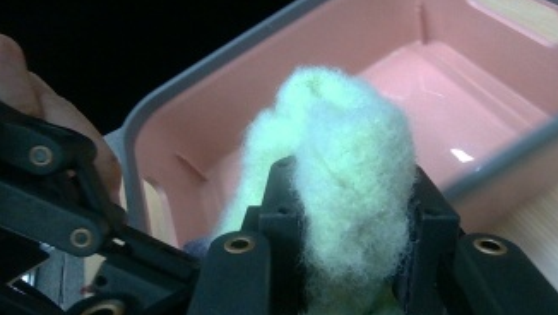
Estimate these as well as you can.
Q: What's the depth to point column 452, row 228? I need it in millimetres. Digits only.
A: 73
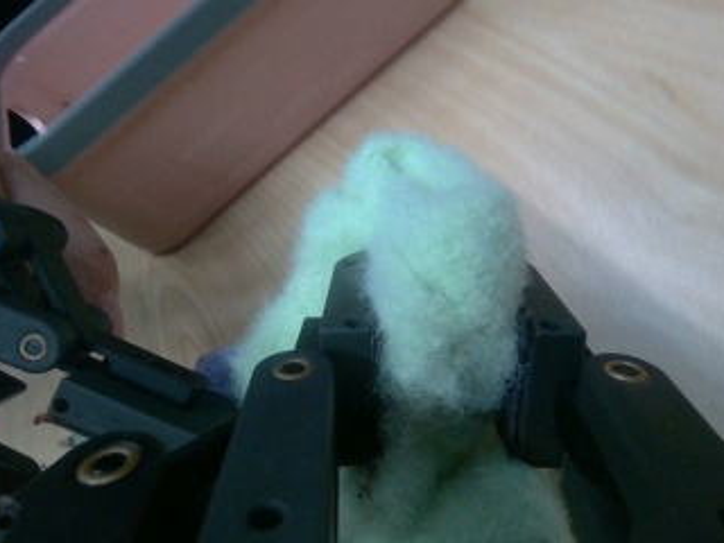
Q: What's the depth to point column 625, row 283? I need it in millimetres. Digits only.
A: 157
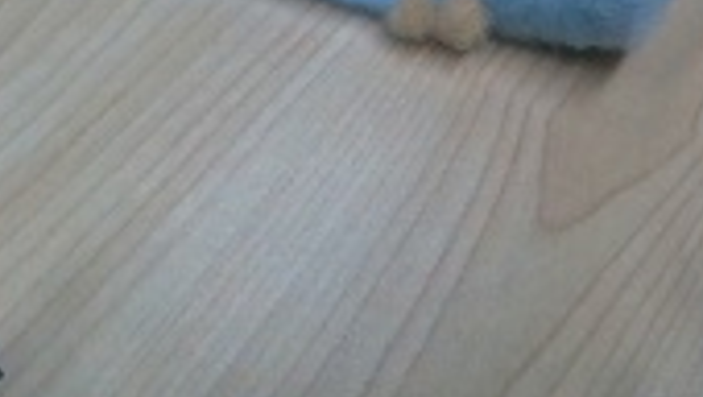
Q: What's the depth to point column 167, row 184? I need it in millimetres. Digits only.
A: 153
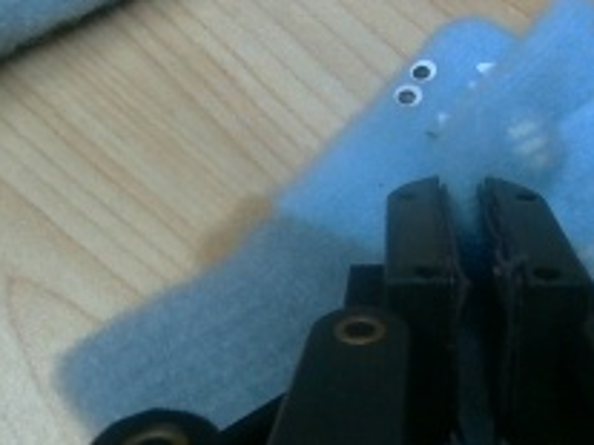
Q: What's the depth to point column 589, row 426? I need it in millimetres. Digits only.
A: 63
